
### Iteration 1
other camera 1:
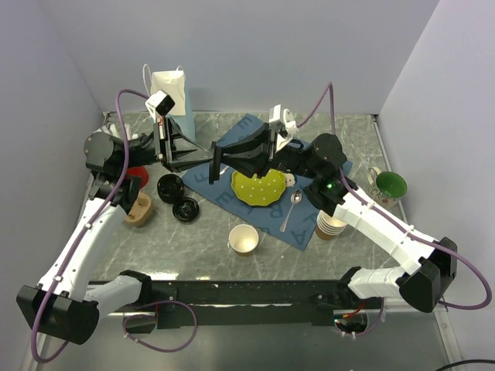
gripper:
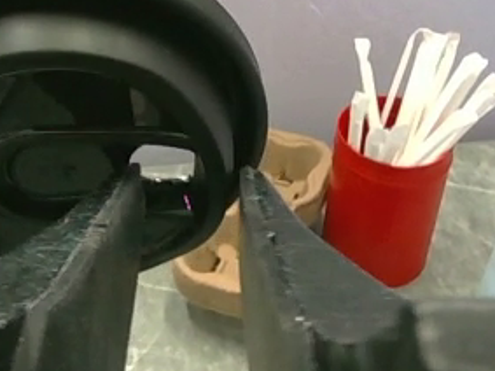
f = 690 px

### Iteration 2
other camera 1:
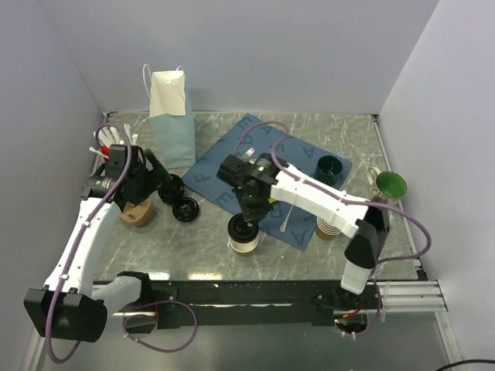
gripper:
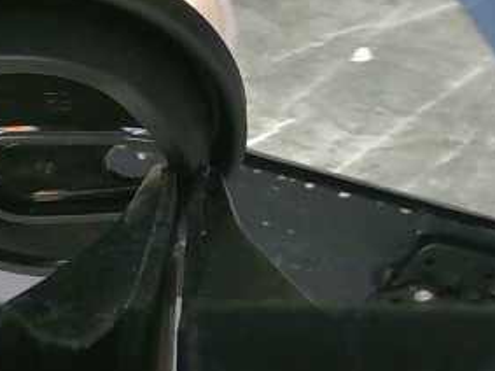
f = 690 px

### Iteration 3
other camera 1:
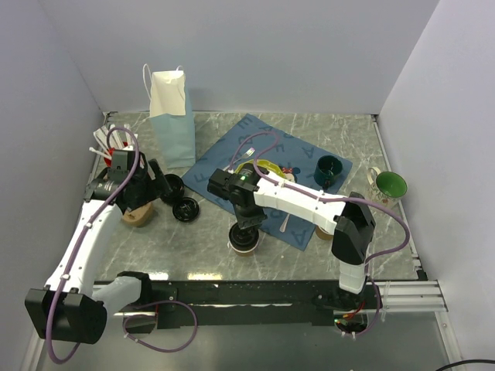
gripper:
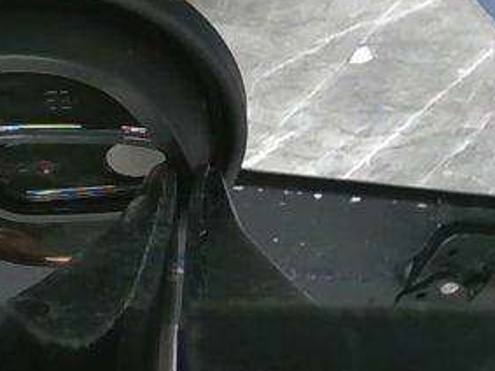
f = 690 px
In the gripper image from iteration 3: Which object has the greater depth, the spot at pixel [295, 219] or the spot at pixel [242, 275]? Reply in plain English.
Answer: Looking at the spot at pixel [295, 219] and the spot at pixel [242, 275], the one further back is the spot at pixel [295, 219].
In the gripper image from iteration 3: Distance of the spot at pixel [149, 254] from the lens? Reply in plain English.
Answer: The scene depth at the spot at pixel [149, 254] is 3.8 in.
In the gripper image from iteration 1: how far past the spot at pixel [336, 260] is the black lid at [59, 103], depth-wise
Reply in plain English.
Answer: Depth-wise, the black lid at [59, 103] exceeds the spot at pixel [336, 260] by 1.3 in.
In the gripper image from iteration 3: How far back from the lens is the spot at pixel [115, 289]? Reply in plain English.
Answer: Looking through the camera, the spot at pixel [115, 289] is about 3.3 in away.
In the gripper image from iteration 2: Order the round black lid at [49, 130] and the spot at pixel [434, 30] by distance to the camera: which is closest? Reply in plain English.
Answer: Measured from the camera, the closer of the round black lid at [49, 130] and the spot at pixel [434, 30] is the round black lid at [49, 130].
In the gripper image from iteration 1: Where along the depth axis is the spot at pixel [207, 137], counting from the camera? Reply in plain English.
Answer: The distance from the camera to the spot at pixel [207, 137] comes out to 5.1 in.
